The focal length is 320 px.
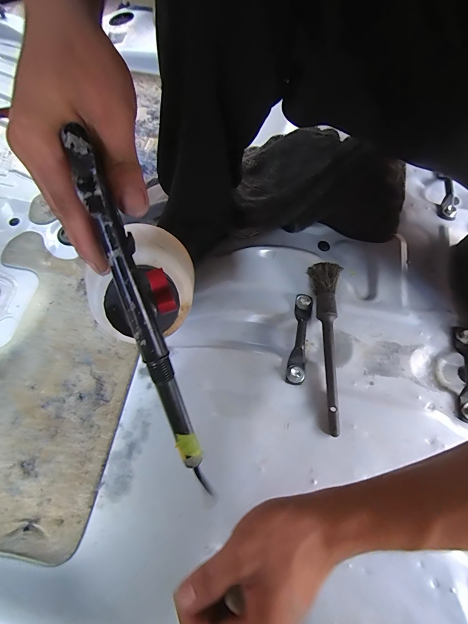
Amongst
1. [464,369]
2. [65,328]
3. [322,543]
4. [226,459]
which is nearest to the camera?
[322,543]

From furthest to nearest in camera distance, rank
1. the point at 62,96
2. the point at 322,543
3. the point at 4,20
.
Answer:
1. the point at 4,20
2. the point at 322,543
3. the point at 62,96

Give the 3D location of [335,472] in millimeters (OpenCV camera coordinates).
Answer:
(111, 177, 354)

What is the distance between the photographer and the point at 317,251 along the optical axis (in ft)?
1.620

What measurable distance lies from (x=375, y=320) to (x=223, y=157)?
29.0cm

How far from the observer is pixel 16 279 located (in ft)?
1.799

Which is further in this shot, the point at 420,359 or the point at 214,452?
the point at 420,359

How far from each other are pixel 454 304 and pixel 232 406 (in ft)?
1.115

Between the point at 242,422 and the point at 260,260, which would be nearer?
the point at 242,422

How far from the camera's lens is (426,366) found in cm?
42.3

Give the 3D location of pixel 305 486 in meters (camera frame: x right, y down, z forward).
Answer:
(0.077, 0.189, 0.349)

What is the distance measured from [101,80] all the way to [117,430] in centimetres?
41.1

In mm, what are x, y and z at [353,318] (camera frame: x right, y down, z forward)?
(163, 9, 441)

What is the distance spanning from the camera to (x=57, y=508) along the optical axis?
16.16 inches

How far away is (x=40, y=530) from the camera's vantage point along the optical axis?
15.59 inches

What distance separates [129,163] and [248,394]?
0.930 ft

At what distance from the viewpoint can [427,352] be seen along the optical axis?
427 mm

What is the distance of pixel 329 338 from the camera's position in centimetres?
41.1

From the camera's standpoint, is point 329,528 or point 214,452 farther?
point 214,452

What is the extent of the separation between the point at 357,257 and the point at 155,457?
40.1cm

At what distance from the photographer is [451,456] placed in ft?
0.777

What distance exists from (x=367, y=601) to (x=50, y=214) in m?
0.720

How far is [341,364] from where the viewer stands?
0.415m
